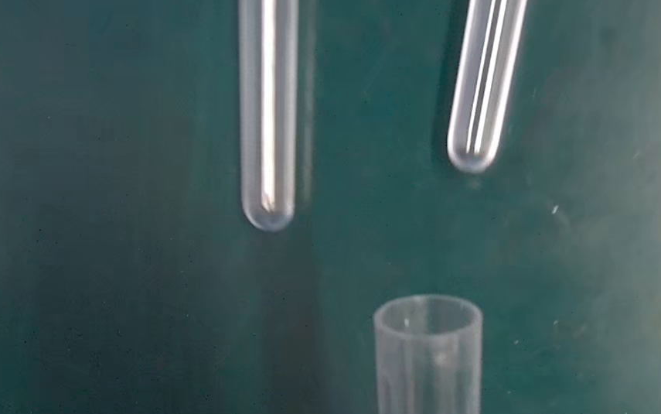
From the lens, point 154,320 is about 7.2 inches away.
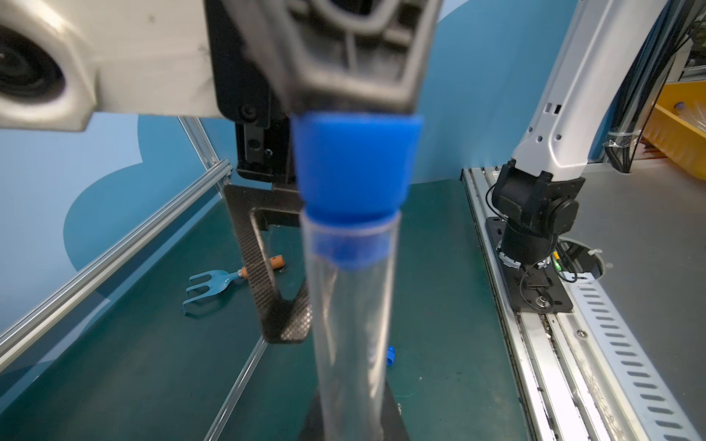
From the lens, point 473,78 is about 19.3 inches away.
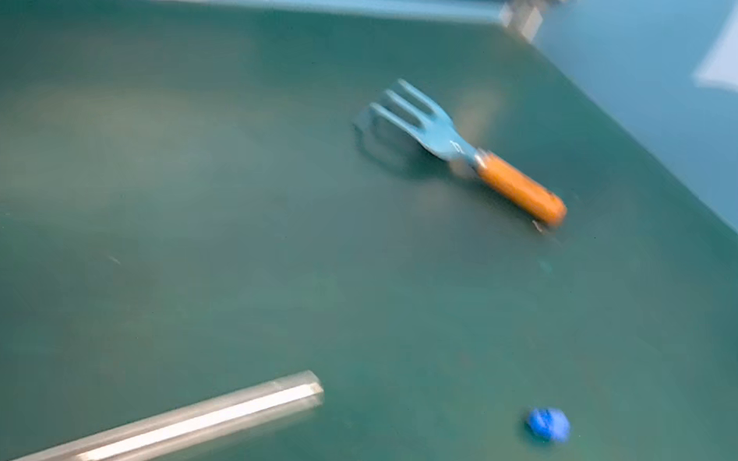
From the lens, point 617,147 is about 23.7 inches away.
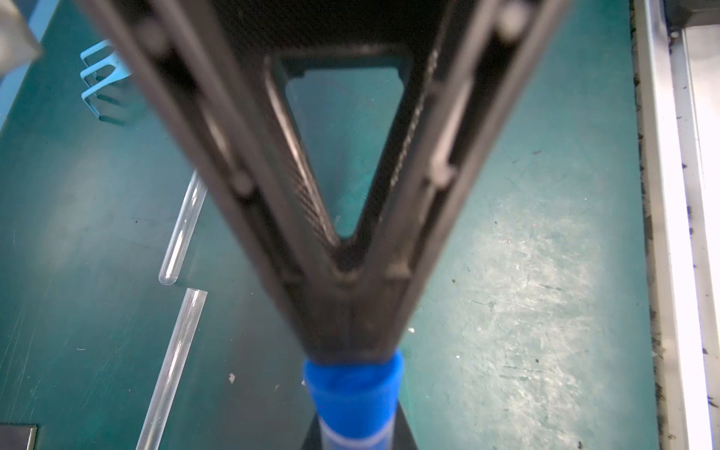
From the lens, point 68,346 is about 9.0 inches away.
